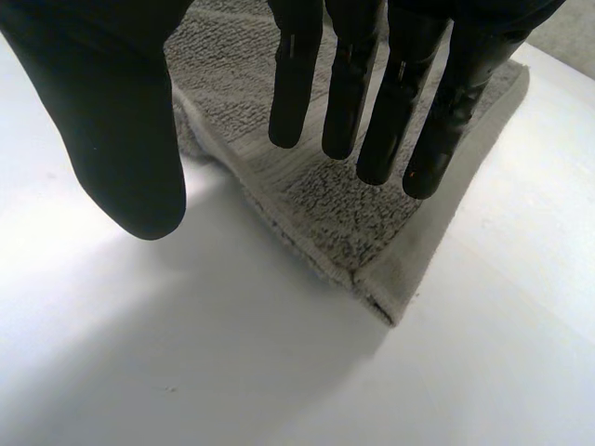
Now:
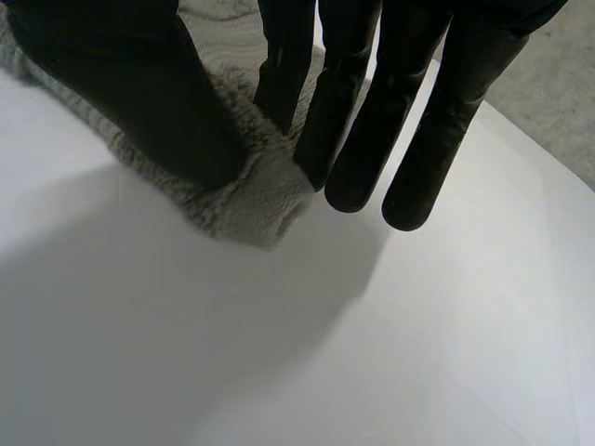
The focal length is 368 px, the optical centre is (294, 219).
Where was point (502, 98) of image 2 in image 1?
out of view
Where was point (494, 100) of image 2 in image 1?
out of view
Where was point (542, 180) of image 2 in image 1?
out of view
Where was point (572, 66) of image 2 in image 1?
out of view
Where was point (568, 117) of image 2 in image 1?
out of view
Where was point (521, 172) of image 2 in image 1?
out of view
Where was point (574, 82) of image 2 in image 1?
out of view
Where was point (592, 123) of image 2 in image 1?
out of view
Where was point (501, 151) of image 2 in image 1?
out of view
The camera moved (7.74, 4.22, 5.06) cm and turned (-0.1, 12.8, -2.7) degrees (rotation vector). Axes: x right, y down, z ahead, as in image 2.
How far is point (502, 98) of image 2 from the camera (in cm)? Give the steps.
In image 1: out of view, so can't triangulate
Depth: about 55.4 cm
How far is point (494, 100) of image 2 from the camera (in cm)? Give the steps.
In image 1: out of view, so can't triangulate
Depth: about 56.1 cm
